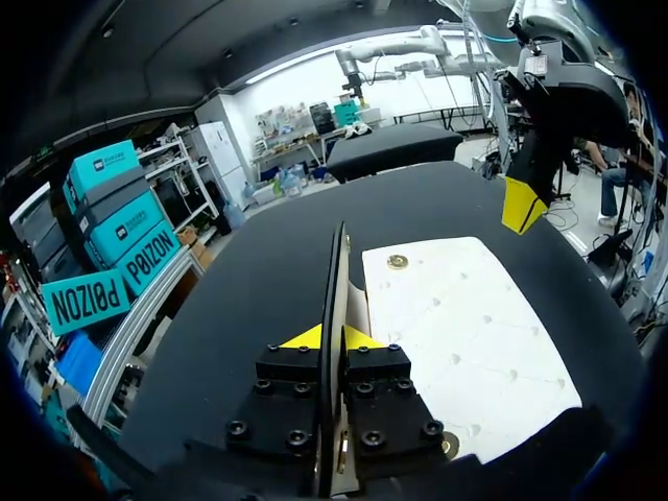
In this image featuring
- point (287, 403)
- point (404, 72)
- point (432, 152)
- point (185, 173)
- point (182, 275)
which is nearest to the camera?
point (287, 403)

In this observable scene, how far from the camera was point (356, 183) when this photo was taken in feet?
2.097

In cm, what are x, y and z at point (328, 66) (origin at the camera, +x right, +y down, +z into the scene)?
(-11.8, -405.7, 367.4)

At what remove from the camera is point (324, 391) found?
74mm

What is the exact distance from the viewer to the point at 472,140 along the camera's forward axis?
3399 millimetres

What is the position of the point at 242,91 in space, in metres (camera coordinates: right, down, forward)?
(-2.202, -3.816, 4.019)

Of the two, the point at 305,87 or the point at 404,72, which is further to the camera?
the point at 305,87

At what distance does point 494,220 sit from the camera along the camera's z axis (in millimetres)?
283

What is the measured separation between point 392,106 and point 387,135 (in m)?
3.254

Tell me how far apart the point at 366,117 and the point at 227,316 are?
4554 millimetres

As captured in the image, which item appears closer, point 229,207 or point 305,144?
point 229,207

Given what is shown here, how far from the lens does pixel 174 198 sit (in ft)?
8.828

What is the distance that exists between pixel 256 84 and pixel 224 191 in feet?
9.386

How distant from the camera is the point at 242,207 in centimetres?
408.2

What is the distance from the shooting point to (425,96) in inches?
136.26

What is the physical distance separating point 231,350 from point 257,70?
5426 millimetres

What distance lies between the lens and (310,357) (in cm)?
8.3

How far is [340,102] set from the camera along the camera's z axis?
400.7cm

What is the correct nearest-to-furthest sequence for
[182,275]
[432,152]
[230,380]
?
[230,380] → [182,275] → [432,152]

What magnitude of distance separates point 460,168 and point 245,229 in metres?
0.645

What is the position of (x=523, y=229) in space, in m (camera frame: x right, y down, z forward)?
(0.152, -0.016, 0.128)

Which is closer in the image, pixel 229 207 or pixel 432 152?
pixel 432 152
